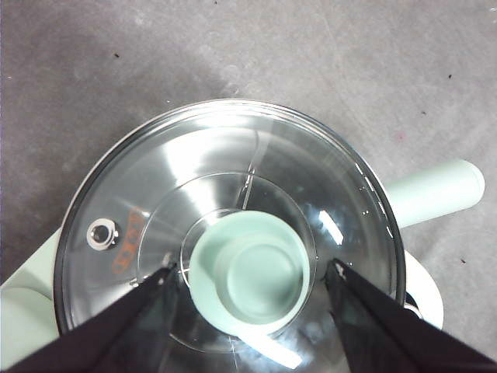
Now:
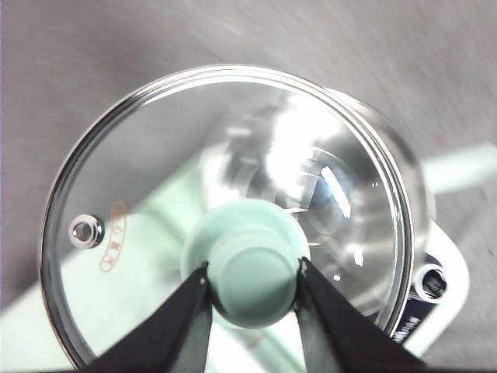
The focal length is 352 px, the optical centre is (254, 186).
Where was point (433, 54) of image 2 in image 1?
[385, 36]
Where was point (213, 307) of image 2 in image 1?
on the gripper
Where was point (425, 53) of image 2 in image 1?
[375, 36]
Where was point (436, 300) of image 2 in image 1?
hidden
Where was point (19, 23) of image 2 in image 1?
out of view
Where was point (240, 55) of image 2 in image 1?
[150, 53]
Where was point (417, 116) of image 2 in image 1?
[372, 112]
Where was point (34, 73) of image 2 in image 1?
out of view
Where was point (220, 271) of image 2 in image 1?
moved
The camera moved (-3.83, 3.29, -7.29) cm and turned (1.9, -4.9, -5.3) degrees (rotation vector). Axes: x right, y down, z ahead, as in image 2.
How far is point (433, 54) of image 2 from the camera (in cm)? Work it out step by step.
Same point in image 1: (385, 36)
Lens distortion: small
Corrected for the turn = (385, 36) rotated by (-1.9, 4.9, 5.3) degrees = (432, 59)
Shift in y = 59 - 54 = 5 px, too small to triangulate
Estimated depth ≈ 42.4 cm
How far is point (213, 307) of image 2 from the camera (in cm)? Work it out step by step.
Same point in image 1: it moves with the camera, so can't triangulate
Estimated depth ≈ 10.5 cm
